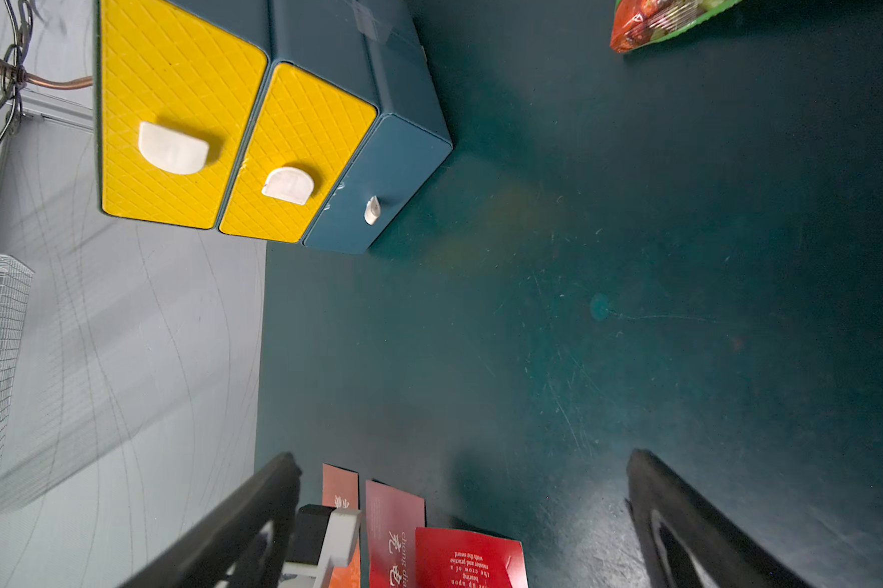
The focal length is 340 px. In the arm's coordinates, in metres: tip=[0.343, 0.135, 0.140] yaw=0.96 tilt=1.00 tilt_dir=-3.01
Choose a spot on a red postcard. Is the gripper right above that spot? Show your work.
Red postcard: at (463, 559)
Spot straight below the gripper: (631, 420)
Error right in the image ~ -0.133 m
Error up in the image ~ -0.110 m
Image right, in the arm's axes = (cos(yaw), sin(yaw)) = (cos(0.96), sin(0.96)) = (0.574, 0.819)
Image up, in the arm's axes = (-sin(yaw), cos(yaw)) = (-0.819, 0.574)
Move = error right * image right + error up * image up = -0.133 * (0.574, 0.819) + (-0.110) * (-0.819, 0.574) = (0.014, -0.172) m
Target = tip + move = (0.343, 0.135) + (0.014, -0.172) = (0.357, -0.037) m
Distance to move = sqrt(0.014**2 + (-0.172)**2) = 0.173 m
Lined up (within 0.02 m)? 0.173 >= 0.02, so no
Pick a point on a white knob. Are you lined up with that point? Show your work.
White knob: at (373, 211)
Spot straight below the gripper: (631, 420)
Error right in the image ~ -0.195 m
Error up in the image ~ 0.158 m
Image right, in the arm's axes = (cos(yaw), sin(yaw)) = (cos(0.96), sin(0.96)) = (0.574, 0.819)
Image up, in the arm's axes = (-sin(yaw), cos(yaw)) = (-0.819, 0.574)
Move = error right * image right + error up * image up = -0.195 * (0.574, 0.819) + 0.158 * (-0.819, 0.574) = (-0.241, -0.069) m
Target = tip + move = (0.343, 0.135) + (-0.241, -0.069) = (0.102, 0.066) m
Distance to move = sqrt((-0.241)**2 + (-0.069)**2) = 0.251 m
Lined up (within 0.02 m)? 0.251 >= 0.02, so no
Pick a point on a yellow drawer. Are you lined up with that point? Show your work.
Yellow drawer: at (183, 73)
Spot straight below the gripper: (631, 420)
Error right in the image ~ -0.147 m
Error up in the image ~ 0.175 m
Image right, in the arm's axes = (cos(yaw), sin(yaw)) = (cos(0.96), sin(0.96)) = (0.574, 0.819)
Image up, in the arm's axes = (-sin(yaw), cos(yaw)) = (-0.819, 0.574)
Move = error right * image right + error up * image up = -0.147 * (0.574, 0.819) + 0.175 * (-0.819, 0.574) = (-0.228, -0.020) m
Target = tip + move = (0.343, 0.135) + (-0.228, -0.020) = (0.115, 0.115) m
Distance to move = sqrt((-0.228)**2 + (-0.020)**2) = 0.229 m
Lined up (within 0.02 m)? 0.229 >= 0.02, so no
